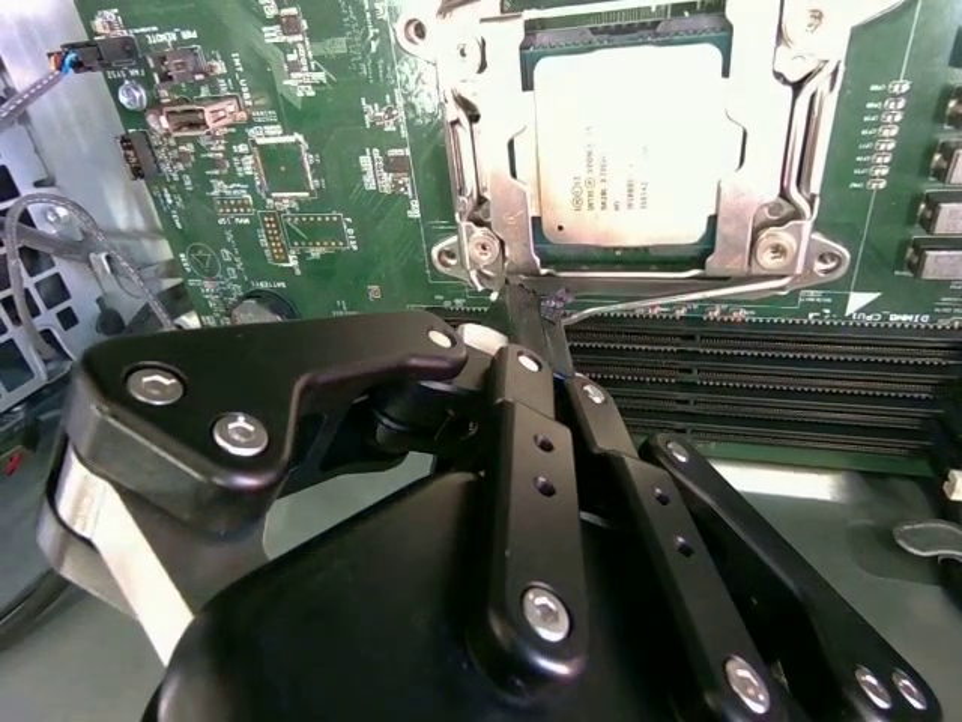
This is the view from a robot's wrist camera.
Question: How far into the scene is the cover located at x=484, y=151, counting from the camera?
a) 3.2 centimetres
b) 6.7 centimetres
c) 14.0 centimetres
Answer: c) 14.0 centimetres

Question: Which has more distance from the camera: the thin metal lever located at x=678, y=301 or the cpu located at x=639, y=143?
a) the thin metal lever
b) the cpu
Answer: a) the thin metal lever

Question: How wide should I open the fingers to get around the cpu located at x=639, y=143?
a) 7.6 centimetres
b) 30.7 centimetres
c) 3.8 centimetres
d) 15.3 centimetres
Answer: c) 3.8 centimetres

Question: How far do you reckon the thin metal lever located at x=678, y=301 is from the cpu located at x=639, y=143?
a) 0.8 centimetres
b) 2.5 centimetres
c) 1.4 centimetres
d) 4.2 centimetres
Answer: d) 4.2 centimetres

